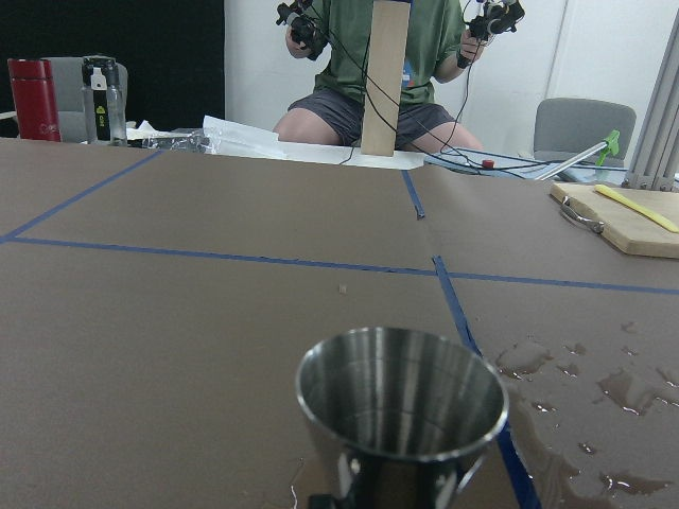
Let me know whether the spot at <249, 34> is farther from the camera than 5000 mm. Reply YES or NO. NO
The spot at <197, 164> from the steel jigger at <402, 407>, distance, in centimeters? ~62.1 cm
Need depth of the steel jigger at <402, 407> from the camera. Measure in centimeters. ~20.8 cm
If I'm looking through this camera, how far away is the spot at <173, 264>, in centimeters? ~43.1 cm
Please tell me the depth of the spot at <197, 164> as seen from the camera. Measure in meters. ~0.744 m
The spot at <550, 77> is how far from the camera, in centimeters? ~252.8 cm
